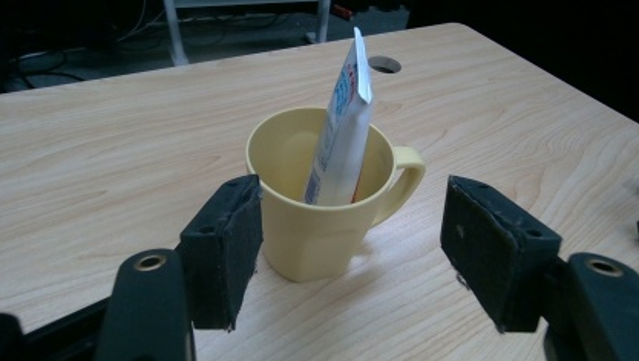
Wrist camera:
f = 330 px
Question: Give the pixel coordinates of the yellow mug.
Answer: (313, 240)

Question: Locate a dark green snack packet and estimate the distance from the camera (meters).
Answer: I don't see a dark green snack packet.

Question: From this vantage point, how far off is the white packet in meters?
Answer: around 0.150 m

